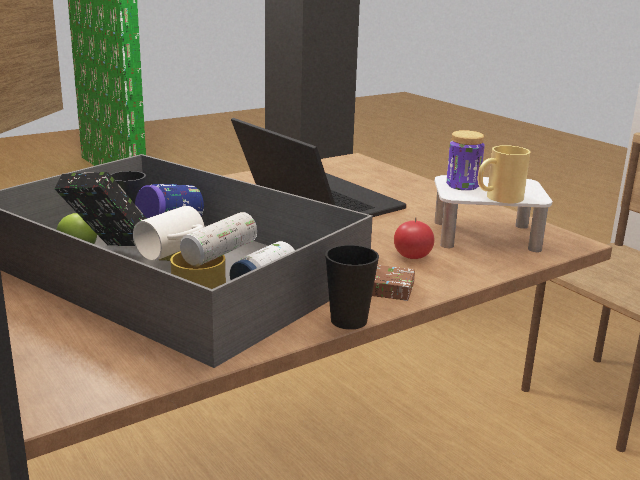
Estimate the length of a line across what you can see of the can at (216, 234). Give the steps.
Actual size ~ 5.1 cm
Edges: (211, 224), (225, 253)
Size in the image = sqrt((225 - 211)**2 + (253 - 224)**2) = 32 px
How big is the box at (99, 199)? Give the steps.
Actual size ~ 15.6 cm
Edges: (74, 173), (132, 235)
Size in the image = sqrt((132 - 74)**2 + (235 - 173)**2) = 85 px
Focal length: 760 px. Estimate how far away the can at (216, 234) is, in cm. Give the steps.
Depth = focal length * actual size / size in the image = 760 * 5.1 / 32 = 121.1 cm
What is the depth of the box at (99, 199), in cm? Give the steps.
Depth = focal length * actual size / size in the image = 760 * 15.6 / 85 = 139.5 cm
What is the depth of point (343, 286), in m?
1.15
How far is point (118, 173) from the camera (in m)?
1.58
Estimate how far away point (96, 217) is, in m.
1.37
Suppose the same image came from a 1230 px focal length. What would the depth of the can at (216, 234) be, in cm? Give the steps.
Depth = focal length * actual size / size in the image = 1230 * 5.1 / 32 = 196.0 cm
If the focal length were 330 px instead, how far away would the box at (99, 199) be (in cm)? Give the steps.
Depth = focal length * actual size / size in the image = 330 * 15.6 / 85 = 60.6 cm
